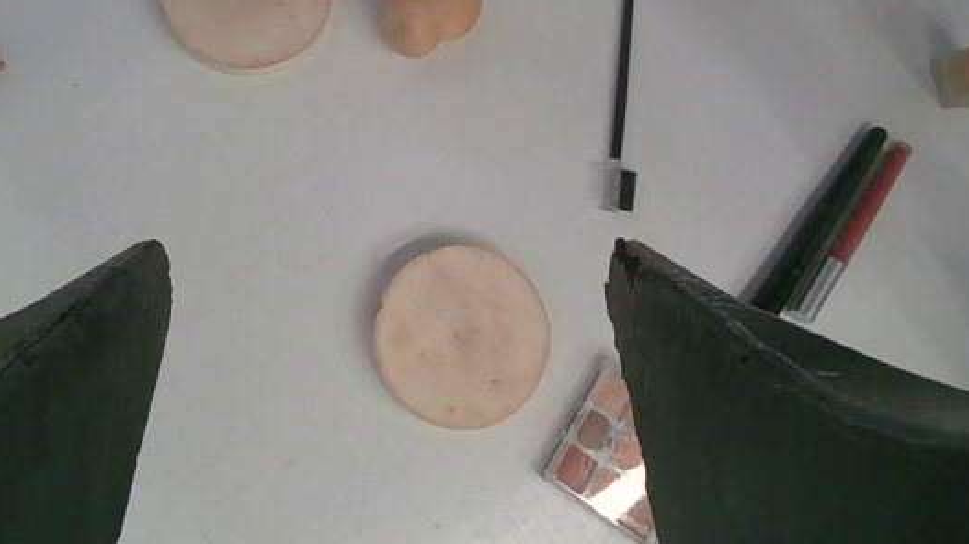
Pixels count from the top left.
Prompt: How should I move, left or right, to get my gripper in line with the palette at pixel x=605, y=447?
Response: Right

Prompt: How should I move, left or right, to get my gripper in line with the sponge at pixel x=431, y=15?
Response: Right

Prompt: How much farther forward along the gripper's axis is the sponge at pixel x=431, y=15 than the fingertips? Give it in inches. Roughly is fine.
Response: 9 in

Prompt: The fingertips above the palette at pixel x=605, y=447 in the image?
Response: Yes

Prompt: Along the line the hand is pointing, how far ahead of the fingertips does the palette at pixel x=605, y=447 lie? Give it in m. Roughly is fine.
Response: 0.06 m

